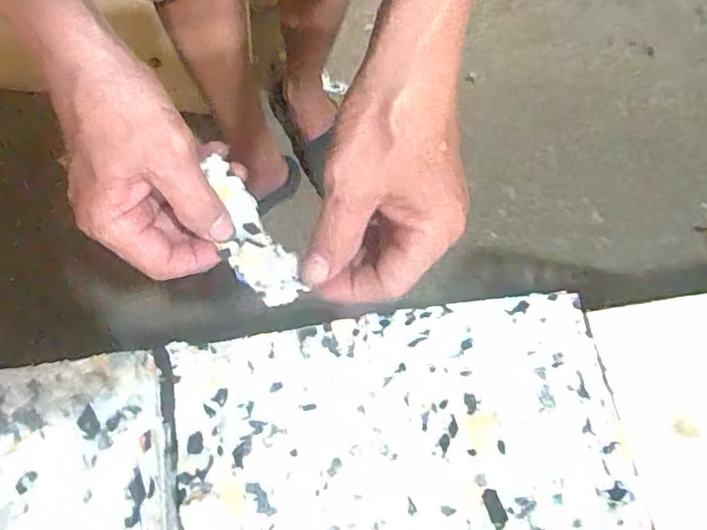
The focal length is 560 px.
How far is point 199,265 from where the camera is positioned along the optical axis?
11.86 inches

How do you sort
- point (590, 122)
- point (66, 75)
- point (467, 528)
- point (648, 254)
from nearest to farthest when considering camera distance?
point (66, 75) → point (467, 528) → point (648, 254) → point (590, 122)

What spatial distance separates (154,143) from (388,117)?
108 mm

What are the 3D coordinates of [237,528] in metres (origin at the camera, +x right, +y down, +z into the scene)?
(-0.059, 0.133, 0.281)

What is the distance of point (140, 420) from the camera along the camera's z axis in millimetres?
299

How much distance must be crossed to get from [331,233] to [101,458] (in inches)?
6.77

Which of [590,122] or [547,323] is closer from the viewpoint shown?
[547,323]

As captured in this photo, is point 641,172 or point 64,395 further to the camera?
point 641,172

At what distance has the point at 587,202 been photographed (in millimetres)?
926

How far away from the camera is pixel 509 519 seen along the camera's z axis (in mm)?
289

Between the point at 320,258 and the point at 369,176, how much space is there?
0.051m

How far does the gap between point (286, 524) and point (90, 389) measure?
0.128 meters

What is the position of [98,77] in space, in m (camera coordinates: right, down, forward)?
(-0.116, -0.086, 0.245)

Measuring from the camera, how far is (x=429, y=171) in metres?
0.250

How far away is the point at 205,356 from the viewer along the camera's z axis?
0.310 metres

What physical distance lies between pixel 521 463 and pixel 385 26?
220mm

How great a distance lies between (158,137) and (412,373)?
0.178m

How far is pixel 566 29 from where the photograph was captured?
1.052m

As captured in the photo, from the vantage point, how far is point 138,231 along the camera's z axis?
275mm

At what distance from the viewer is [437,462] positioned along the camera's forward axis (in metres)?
0.295

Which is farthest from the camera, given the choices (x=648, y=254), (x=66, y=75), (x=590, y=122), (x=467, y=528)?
(x=590, y=122)

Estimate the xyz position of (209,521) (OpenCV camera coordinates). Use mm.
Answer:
(-73, 129, 281)

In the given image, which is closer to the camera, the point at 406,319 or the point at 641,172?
the point at 406,319
